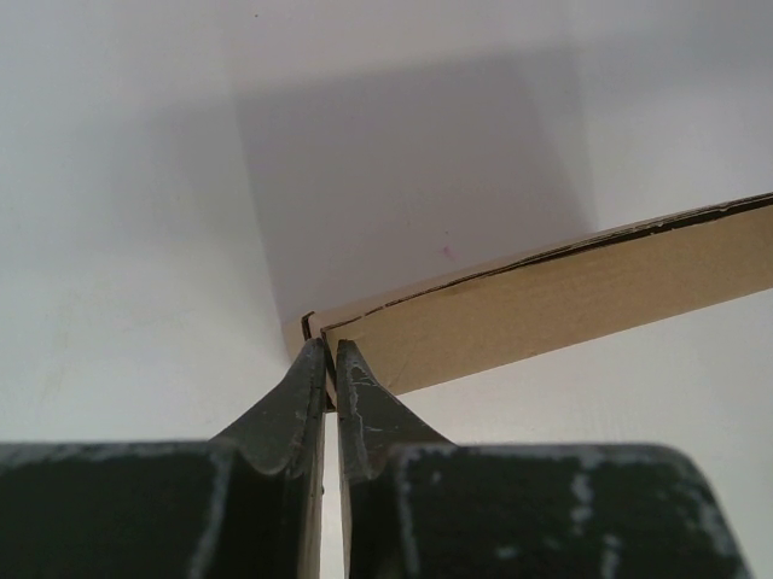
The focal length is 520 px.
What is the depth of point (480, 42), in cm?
31.1
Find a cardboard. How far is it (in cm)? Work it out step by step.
Position in the image: (478, 319)
Opposite edges: (562, 245), (588, 340)
Size in pixels = sqrt((588 - 562)**2 + (340 - 245)**2) = 98 px
Physical size ~ 3.3 cm
Distance from the camera = focal length * physical size / size in pixels = 520 * 3.3 / 98 = 17.5 cm
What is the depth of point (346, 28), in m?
0.298
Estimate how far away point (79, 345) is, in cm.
27.4
